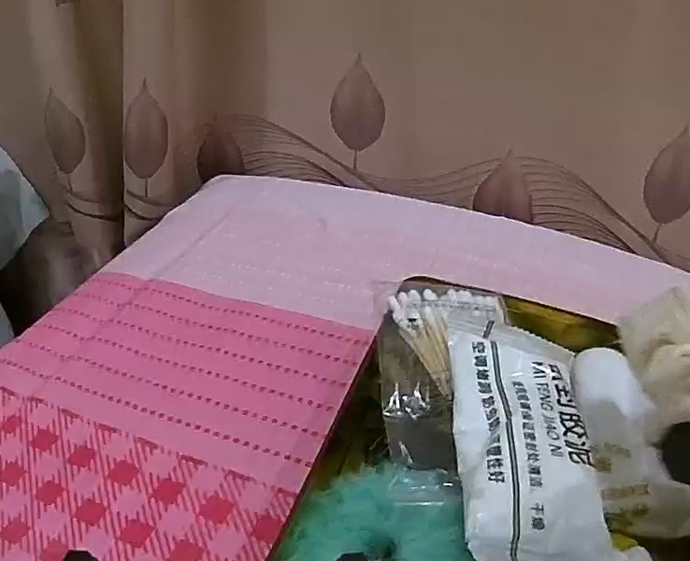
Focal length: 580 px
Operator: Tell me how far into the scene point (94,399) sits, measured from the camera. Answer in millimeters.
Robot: 291 millimeters
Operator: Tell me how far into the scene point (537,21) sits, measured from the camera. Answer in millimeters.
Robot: 426 millimeters
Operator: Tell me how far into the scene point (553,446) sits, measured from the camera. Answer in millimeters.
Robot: 197 millimeters
